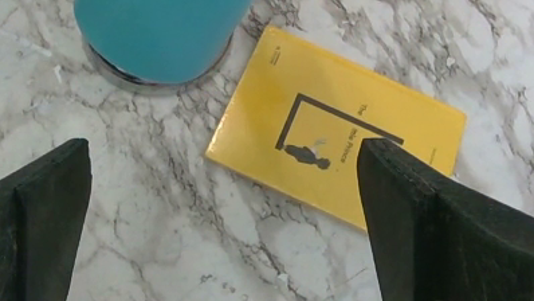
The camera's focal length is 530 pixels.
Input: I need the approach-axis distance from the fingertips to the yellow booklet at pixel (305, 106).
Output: 217 millimetres
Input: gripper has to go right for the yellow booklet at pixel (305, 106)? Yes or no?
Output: yes
